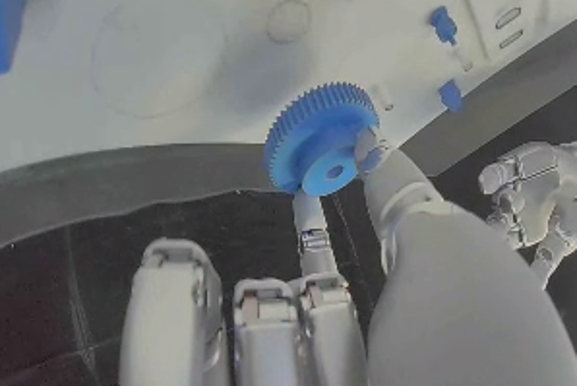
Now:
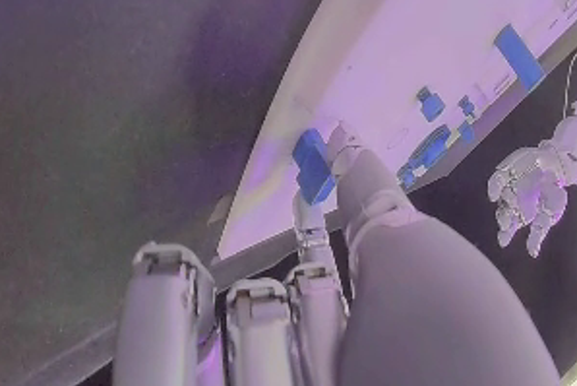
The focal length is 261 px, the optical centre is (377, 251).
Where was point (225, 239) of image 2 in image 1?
[2, 124]
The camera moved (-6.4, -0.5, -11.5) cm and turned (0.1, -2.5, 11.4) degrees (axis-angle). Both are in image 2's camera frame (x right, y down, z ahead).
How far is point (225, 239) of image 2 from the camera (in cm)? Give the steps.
In image 1: (2, 124)
Lens distortion: too large to triangulate
Depth ≈ 15.3 cm
